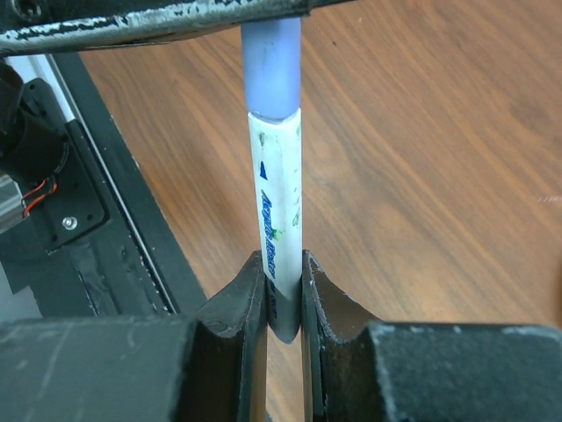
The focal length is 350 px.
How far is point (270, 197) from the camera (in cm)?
9.8
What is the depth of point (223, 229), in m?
0.343
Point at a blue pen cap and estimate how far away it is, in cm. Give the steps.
Pixel: (272, 41)
Edge pixels: (244, 68), (299, 68)
Size in pixels = 299 − 244 = 55 px
Physical size ≈ 1.3 cm
Depth = focal length × physical size / size in pixels = 350 × 1.3 / 55 = 8.3 cm
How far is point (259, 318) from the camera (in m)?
0.085
